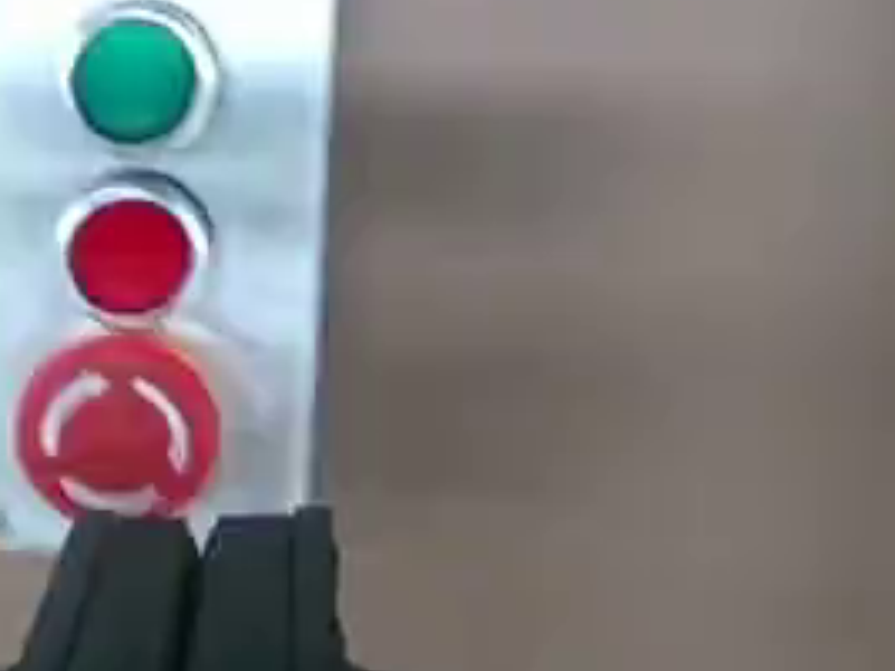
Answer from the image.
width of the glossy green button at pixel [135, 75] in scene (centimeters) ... 2.3
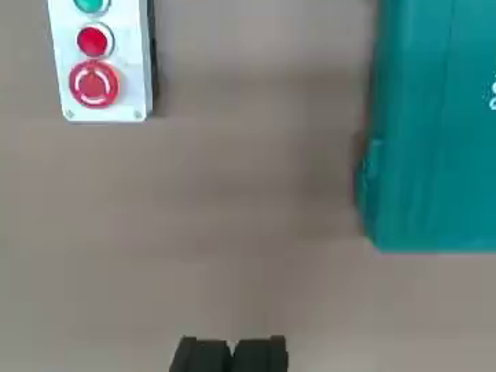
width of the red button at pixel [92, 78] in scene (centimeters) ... 3.8
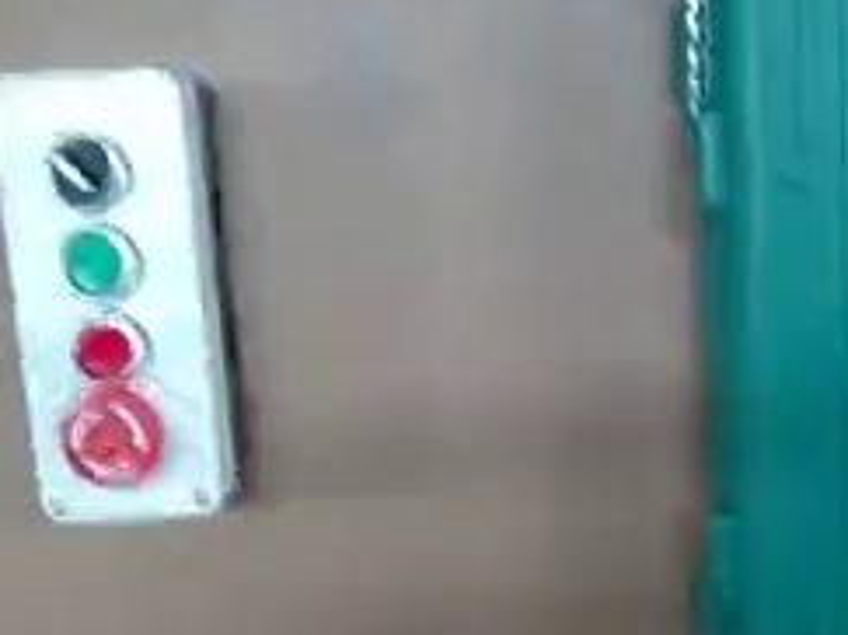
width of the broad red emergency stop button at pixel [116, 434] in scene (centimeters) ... 3.8
